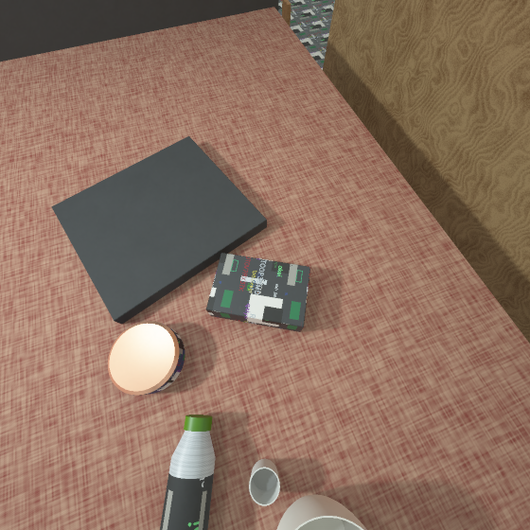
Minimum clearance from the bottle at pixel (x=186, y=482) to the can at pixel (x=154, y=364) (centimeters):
4.3
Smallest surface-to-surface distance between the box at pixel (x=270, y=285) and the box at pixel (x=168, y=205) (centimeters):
1.1
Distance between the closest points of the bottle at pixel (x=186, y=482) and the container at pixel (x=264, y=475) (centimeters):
3.9
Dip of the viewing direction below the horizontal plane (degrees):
66
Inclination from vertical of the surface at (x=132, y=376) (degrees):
90
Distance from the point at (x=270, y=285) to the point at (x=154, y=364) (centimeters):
16.8
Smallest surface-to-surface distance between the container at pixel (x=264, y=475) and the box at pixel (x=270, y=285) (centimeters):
14.8
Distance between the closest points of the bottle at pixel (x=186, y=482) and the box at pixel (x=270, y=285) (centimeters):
11.6
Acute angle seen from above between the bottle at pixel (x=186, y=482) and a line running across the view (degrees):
87
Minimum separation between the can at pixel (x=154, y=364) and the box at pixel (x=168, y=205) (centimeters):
2.3
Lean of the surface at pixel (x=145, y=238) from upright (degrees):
90
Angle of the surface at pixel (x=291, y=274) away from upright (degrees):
90
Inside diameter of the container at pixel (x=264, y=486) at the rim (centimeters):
2.9
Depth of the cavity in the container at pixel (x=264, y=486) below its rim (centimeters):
3.4
